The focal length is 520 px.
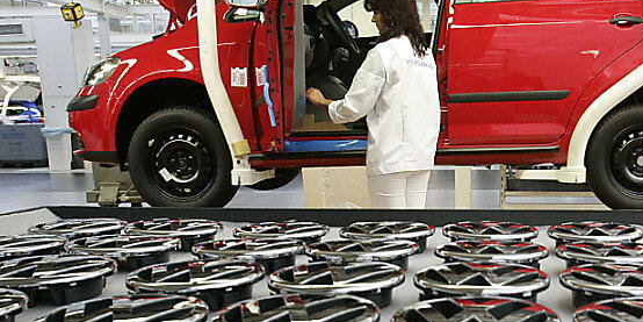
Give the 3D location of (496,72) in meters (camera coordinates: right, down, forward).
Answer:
(0.89, -0.45, 2.51)

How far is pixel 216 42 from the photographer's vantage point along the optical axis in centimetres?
255

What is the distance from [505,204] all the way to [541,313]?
4.10 metres

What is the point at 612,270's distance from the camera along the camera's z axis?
675 millimetres

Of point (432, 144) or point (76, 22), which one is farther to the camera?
point (76, 22)

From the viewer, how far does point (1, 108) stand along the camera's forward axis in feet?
38.3

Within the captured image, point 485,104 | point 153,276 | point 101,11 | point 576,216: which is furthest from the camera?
point 101,11

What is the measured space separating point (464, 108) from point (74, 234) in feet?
6.34

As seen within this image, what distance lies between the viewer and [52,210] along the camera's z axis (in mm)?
1497

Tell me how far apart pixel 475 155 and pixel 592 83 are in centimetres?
69

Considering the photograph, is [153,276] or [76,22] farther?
[76,22]

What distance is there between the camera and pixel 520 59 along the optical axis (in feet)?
8.13

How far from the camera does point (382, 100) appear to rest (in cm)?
218

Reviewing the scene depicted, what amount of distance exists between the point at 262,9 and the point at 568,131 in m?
1.68

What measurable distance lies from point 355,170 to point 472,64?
171cm

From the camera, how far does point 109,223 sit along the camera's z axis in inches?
49.9

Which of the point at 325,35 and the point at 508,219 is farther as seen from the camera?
the point at 325,35

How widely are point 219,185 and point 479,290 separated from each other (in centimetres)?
241

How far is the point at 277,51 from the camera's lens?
254 cm

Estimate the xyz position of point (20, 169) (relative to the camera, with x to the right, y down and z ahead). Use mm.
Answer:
(-5371, 124, 10597)

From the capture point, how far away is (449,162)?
263 cm

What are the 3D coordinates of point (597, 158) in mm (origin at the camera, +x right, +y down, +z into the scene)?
(1426, -9, 2487)

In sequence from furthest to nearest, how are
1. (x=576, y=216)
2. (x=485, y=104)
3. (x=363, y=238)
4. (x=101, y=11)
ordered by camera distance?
(x=101, y=11) → (x=485, y=104) → (x=576, y=216) → (x=363, y=238)
